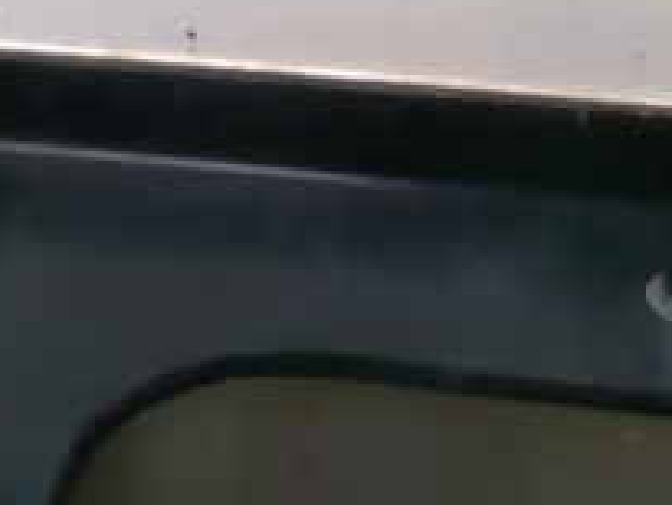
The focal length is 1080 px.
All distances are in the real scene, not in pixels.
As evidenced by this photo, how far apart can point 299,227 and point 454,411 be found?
0.390 feet

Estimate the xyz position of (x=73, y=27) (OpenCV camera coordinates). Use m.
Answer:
(-0.121, -0.103, 0.478)

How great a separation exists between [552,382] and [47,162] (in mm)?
246

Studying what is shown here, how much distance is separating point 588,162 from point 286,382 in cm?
18.7

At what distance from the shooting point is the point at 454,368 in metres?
0.38

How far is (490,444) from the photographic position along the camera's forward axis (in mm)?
368

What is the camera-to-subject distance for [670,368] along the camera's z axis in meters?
0.39

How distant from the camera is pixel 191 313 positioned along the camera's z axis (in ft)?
1.30

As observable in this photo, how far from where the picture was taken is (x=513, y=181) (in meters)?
0.49

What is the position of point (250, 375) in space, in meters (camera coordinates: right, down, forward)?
(-0.030, 0.042, 0.372)

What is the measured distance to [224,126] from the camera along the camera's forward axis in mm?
483

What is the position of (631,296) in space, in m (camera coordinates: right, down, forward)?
(0.112, 0.016, 0.430)

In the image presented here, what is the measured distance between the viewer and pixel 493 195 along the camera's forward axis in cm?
48.8

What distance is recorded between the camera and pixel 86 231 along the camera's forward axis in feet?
1.44

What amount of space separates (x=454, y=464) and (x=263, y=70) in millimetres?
202

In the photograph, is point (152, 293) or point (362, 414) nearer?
point (362, 414)

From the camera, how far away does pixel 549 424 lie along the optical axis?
1.233 ft

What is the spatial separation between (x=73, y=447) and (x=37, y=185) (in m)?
0.17

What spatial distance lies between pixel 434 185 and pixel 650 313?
11.4 cm
